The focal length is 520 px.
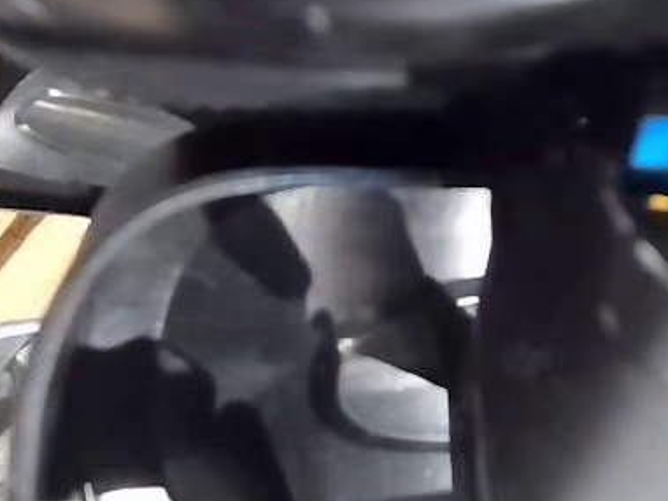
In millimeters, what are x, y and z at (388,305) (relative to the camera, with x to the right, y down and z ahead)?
(12, 12, 109)

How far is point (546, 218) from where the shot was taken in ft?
0.15

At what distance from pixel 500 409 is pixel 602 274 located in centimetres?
2.0

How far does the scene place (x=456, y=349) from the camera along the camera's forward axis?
0.343ft

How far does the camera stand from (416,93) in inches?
2.45

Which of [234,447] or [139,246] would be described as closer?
[139,246]

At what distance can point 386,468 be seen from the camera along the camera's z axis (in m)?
0.12

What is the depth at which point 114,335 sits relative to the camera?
10.0 centimetres

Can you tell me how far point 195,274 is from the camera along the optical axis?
106 millimetres

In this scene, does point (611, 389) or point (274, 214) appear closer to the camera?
point (611, 389)

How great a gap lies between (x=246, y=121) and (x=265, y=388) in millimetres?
65

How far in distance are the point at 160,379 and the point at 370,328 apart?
0.144ft

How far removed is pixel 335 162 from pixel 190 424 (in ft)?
0.24

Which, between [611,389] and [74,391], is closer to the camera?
[611,389]

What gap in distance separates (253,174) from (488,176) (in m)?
0.03

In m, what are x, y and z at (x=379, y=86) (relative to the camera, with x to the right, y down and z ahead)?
(0.006, -0.020, 0.063)

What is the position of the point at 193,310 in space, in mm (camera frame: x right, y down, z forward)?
(-28, 12, 109)

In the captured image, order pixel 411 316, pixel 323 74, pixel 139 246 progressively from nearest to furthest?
pixel 323 74 < pixel 139 246 < pixel 411 316

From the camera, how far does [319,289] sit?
0.353 feet

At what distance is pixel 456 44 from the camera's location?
0.06 meters

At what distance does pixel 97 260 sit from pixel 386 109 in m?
0.05

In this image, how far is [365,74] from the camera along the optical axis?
0.203ft

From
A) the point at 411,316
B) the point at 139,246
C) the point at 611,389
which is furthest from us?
the point at 411,316
